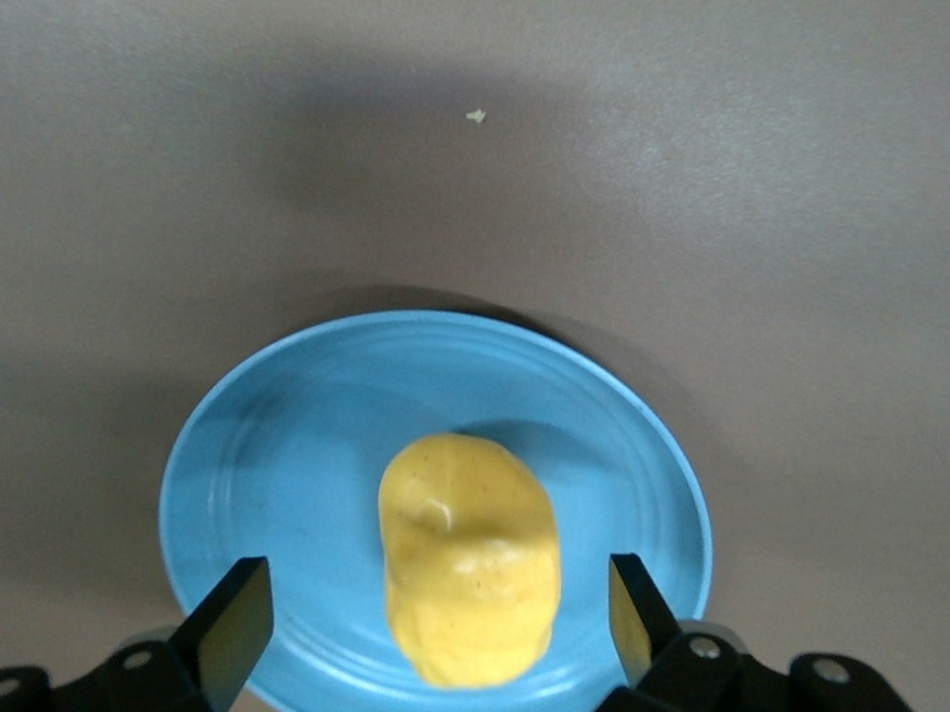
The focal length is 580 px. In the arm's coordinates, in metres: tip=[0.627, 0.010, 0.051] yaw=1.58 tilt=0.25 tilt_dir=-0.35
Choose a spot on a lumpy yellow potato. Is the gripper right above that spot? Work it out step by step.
Lumpy yellow potato: pixel (466, 515)
Where the gripper would land: (444, 548)
Error right in the image: about 0.006 m
Error up in the image: about 0.008 m
Image right, in the arm's axes = (cos(yaw), sin(yaw)) = (cos(1.58), sin(1.58)) = (-0.009, 1.000)
Image up, in the arm's axes = (-sin(yaw), cos(yaw)) = (-1.000, -0.009)
Move = error right * image right + error up * image up = 0.006 * (-0.009, 1.000) + 0.008 * (-1.000, -0.009) = (-0.008, 0.006) m
Target = tip + move = (0.627, 0.010) + (-0.008, 0.006) = (0.619, 0.016) m
Distance to move = sqrt((-0.008)^2 + 0.006^2) = 0.010 m
Lined up (within 0.02 m)? 0.010 < 0.02, so yes
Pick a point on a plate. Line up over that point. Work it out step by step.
Plate: pixel (278, 460)
Where the gripper would land: (444, 548)
Error right in the image: about -0.069 m
Error up in the image: about 0.002 m
Image right, in the arm's axes = (cos(yaw), sin(yaw)) = (cos(1.58), sin(1.58)) = (-0.009, 1.000)
Image up, in the arm's axes = (-sin(yaw), cos(yaw)) = (-1.000, -0.009)
Move = error right * image right + error up * image up = -0.069 * (-0.009, 1.000) + 0.002 * (-1.000, -0.009) = (-0.001, -0.069) m
Target = tip + move = (0.627, 0.010) + (-0.001, -0.069) = (0.626, -0.059) m
Distance to move = sqrt((-0.001)^2 + (-0.069)^2) = 0.069 m
Lined up already (within 0.02 m)? 0.069 >= 0.02, so no
